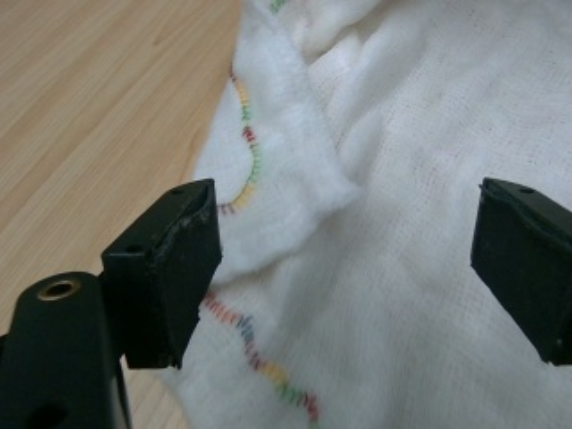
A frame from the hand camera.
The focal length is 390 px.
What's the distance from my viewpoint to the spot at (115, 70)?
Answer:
In this image, the depth of the spot at (115, 70) is roughly 221 millimetres.
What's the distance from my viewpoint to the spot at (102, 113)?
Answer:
In this image, the depth of the spot at (102, 113) is roughly 208 millimetres.
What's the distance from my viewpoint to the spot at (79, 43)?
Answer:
In this image, the depth of the spot at (79, 43) is roughly 240 millimetres.
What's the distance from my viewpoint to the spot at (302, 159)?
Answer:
In this image, the depth of the spot at (302, 159) is roughly 142 millimetres.
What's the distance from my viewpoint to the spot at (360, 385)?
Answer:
In this image, the depth of the spot at (360, 385) is roughly 123 millimetres.
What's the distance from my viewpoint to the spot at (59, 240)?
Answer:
In this image, the depth of the spot at (59, 240) is roughly 177 millimetres.
